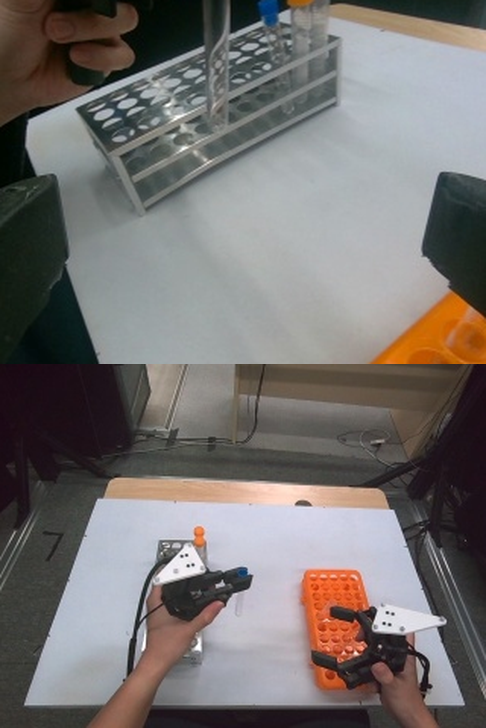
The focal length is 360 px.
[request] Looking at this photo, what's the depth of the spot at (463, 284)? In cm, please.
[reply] About 8.1 centimeters from the camera.
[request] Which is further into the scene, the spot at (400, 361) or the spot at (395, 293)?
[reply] That's the spot at (395, 293).
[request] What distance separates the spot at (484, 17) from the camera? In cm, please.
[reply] 144.8 centimeters.
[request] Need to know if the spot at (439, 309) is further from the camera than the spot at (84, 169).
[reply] no
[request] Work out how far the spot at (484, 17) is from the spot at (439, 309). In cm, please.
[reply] Around 166.7 centimeters.
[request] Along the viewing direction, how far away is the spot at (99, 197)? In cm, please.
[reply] Somewhere near 34.8 centimeters.
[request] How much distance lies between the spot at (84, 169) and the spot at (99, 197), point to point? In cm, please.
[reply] Somewhere around 5.9 centimeters.
